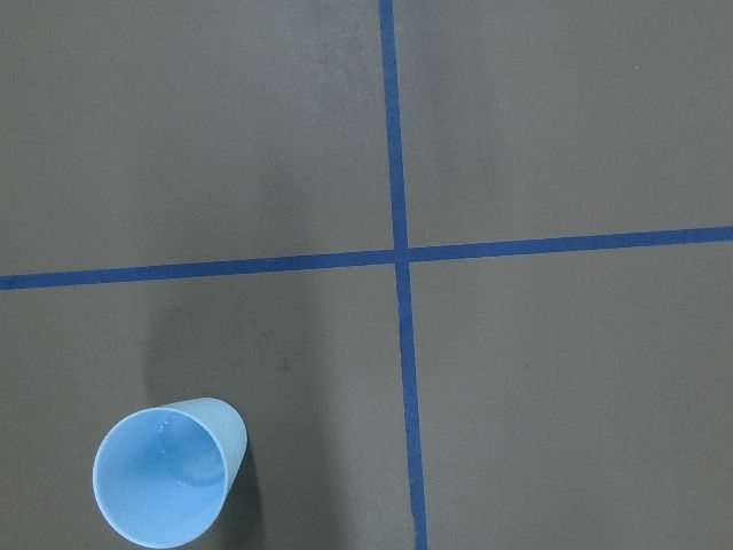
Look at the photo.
Not the pixel distance, the real one: how far is point (254, 327) from point (119, 337)? Reply in plain English. Answer: The distance from point (254, 327) to point (119, 337) is 0.098 m.
Not the pixel distance, the real one: how far is point (606, 449) from point (246, 355)? Reply in plain English. Answer: The distance from point (606, 449) to point (246, 355) is 0.261 m.
Not the pixel distance, the real one: how far is point (154, 377) from point (335, 510)? Reply in plain English. Answer: The distance from point (154, 377) to point (335, 510) is 0.159 m.
From the camera, how far is point (335, 510)? Reply in plain English. Answer: The camera sees point (335, 510) at a depth of 0.372 m.
depth from camera for point (84, 136)
Reply in plain English. Answer: The camera sees point (84, 136) at a depth of 0.382 m.
From the camera, how far is point (119, 337)? Reply in plain English. Answer: Point (119, 337) lies at roughly 0.378 m from the camera.
Need depth of point (246, 355) from the camera. Reply in plain English. Answer: Point (246, 355) has a depth from the camera of 0.376 m.
